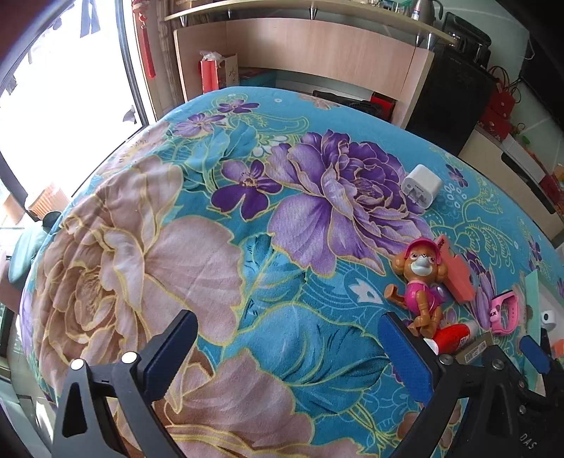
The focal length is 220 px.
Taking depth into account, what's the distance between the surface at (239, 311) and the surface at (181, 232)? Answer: 8.6 cm
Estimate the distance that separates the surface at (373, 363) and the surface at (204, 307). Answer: 12.7 cm
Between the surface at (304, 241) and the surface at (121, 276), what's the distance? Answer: 16.0 cm
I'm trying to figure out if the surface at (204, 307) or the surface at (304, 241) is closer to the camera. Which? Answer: the surface at (204, 307)
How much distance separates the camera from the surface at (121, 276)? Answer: 14.4 cm
